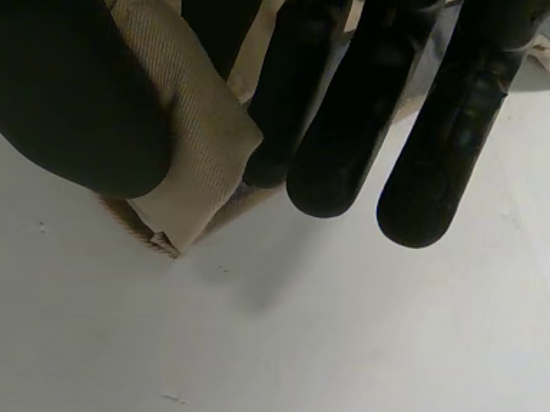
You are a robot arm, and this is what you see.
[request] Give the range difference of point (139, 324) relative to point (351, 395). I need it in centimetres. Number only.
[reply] -3.0
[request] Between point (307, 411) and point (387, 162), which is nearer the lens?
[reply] point (307, 411)
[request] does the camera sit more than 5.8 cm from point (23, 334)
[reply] yes
